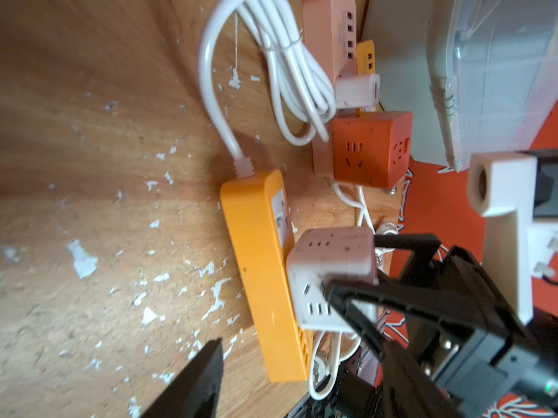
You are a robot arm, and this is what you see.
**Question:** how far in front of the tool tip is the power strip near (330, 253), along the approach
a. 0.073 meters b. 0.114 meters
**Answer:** a

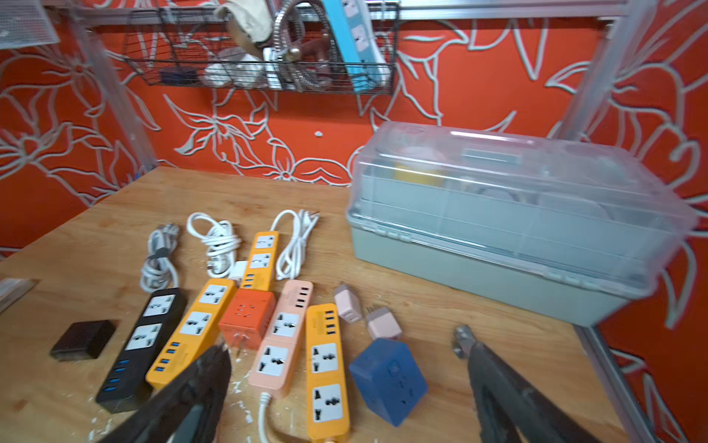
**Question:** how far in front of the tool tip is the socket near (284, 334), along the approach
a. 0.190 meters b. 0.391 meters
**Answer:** a

